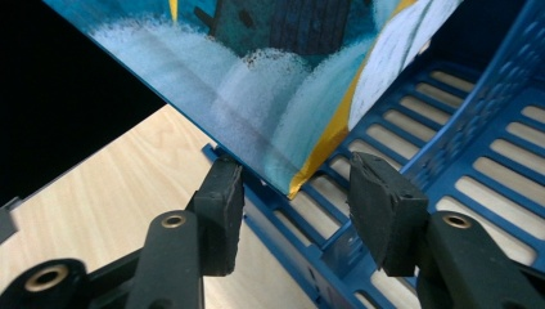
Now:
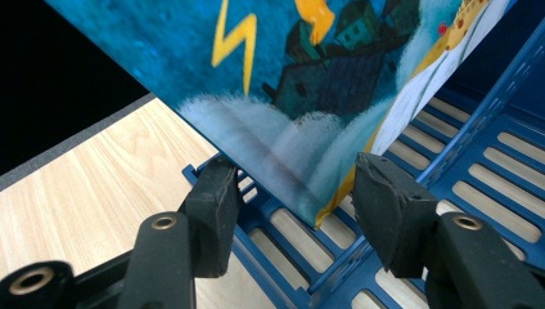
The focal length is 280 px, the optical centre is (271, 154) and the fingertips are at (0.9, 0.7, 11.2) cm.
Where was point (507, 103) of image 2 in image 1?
[530, 75]
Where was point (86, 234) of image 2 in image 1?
[120, 221]
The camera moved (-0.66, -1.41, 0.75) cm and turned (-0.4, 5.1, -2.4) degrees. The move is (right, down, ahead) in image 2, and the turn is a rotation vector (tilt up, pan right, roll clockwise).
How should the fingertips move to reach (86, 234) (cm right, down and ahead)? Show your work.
Match in image 1: (120, 221)
Lens distortion: small
With the camera's turn undone = (120, 221) rotated by (0.4, -5.1, 2.4) degrees = (84, 215)
Disparity in y = 215 − 234 = -19 px
Pixels from centre = 215 − 154 = 61 px
Depth = (focal length × move down − pixels from centre × move ahead) / disparity = (280 × (-1.41) − 61 × 0.75) / (-19) = (-394.8 − 45.75) / (-19) = -440.55 / (-19) = 23.2 cm
Right of the camera ≈ -15.5 cm
Down from the camera ≈ 6.8 cm
From the fingertips = (right, down, depth) − fingertips = (-15.5, 6.8, 23.2) − (0.9, 0.7, 11.2) = (-16.4, 6.1, 12.0) cm
Between the fingers? no
